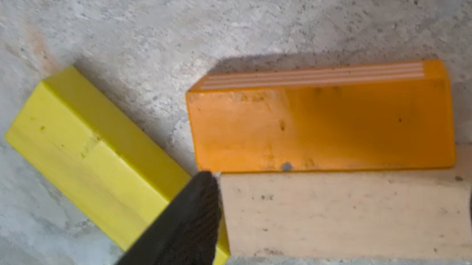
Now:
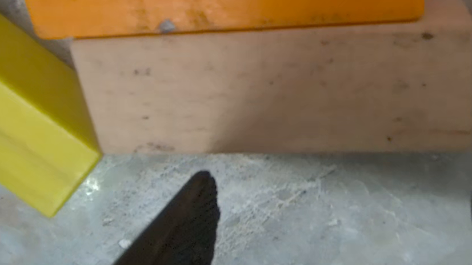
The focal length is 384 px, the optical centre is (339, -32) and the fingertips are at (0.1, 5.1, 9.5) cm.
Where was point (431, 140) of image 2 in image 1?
[465, 252]
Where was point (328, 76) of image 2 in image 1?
[393, 204]
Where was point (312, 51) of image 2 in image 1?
[382, 186]
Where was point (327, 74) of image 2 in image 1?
[392, 202]
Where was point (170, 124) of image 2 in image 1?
[282, 235]
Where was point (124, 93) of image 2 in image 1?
[253, 211]
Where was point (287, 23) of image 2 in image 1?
[366, 167]
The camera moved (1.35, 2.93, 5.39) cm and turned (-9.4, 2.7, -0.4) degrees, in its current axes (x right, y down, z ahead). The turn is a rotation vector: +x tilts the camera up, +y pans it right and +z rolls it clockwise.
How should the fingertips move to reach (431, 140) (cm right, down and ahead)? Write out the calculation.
Match in image 1: (465, 252)
Lens distortion: small, but non-square pixels can throw off triangulation
Estimated depth ~ 8.7 cm
Right of the camera ~ 2.1 cm
Down from the camera ~ 3.6 cm
Offset = (right, down, depth) - fingertips = (2.1, 3.6, 8.7) - (0.1, 5.1, 9.5) = (2.0, -1.5, -0.8) cm
If I closed now, would that point be between the fingertips? maybe
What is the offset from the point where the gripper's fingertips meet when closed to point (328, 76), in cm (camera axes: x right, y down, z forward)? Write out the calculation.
Match in image 1: (393, 204)
Lens distortion: small, but non-square pixels can throw off triangulation
Estimated depth ~ 8.3 cm
Right of the camera = (x - centre x) * depth / focal length = (328 - 339) * 8.3 / 384 = -0.2 cm
Down from the camera = (y - centre y) * depth / focal length = (76 - (-32)) * 8.3 / 384 = 2.3 cm
Offset = (right, down, depth) - fingertips = (-0.2, 2.3, 8.3) - (0.1, 5.1, 9.5) = (-0.3, -2.8, -1.2) cm
If I closed now, would that point be between the fingertips? no
